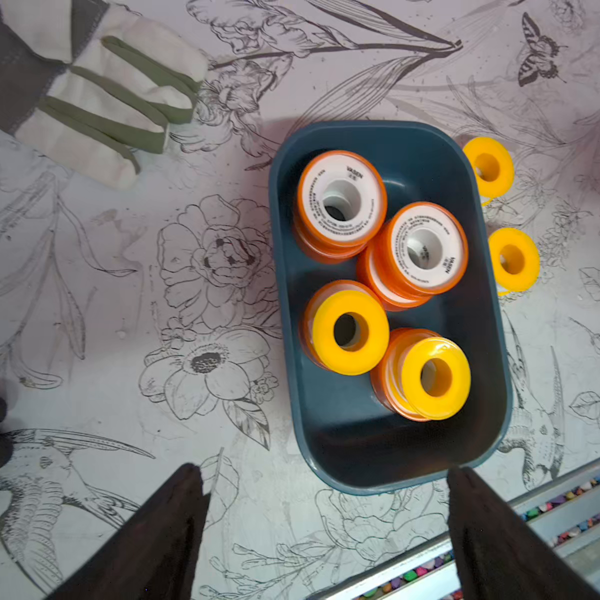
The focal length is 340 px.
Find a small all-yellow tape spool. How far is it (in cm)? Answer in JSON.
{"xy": [435, 369], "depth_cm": 26.9}
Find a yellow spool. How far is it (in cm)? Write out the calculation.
Location: (515, 257)
Opposite edges: (509, 228), (522, 291)
Size in the image = sqrt((522 - 509)**2 + (291 - 228)**2) = 64 px
Physical size ~ 5.7 cm
Depth = focal length * physical size / size in the image = 340 * 5.7 / 64 = 30.3 cm
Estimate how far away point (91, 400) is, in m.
0.25
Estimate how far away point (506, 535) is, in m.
0.07
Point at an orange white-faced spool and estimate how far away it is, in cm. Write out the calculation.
Location: (342, 194)
Opposite edges: (296, 201), (385, 215)
Size in the image = sqrt((385 - 296)**2 + (215 - 201)**2) = 90 px
Physical size ~ 7.1 cm
Depth = focal length * physical size / size in the image = 340 * 7.1 / 90 = 26.8 cm
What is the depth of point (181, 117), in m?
0.29
